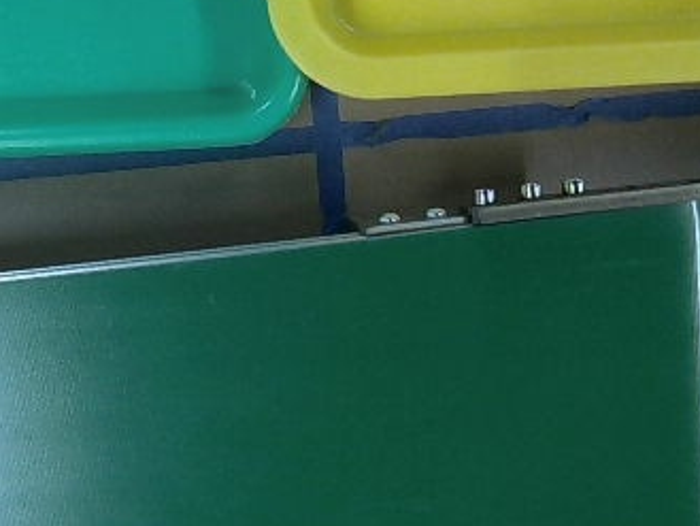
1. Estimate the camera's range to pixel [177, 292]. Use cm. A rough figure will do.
31 cm from the camera.
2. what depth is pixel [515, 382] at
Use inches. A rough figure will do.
The depth is 13 in.
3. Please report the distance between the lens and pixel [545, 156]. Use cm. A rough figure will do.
38 cm.
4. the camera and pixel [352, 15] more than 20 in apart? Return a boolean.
False
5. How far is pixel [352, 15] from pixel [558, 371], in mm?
It's about 147 mm.
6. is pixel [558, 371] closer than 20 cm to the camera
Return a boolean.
False
